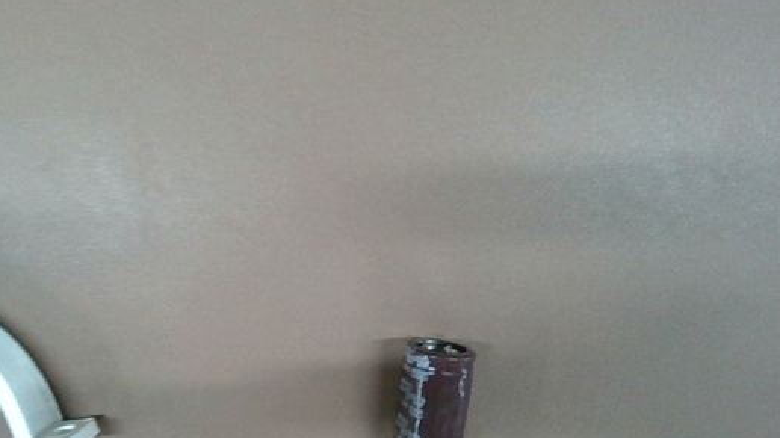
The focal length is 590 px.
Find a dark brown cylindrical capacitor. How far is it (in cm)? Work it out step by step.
Location: (437, 366)
Edge pixels: (399, 410), (464, 421)
Span in pixels = sqrt((464 - 399)^2 + (421 - 410)^2) = 66 px
Actual span ≈ 2.7 cm
Depth = focal length * actual span / span in pixels = 590 * 2.7 / 66 = 24.1 cm
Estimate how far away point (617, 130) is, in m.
0.245
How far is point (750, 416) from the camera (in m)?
0.267
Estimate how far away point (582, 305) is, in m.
0.260
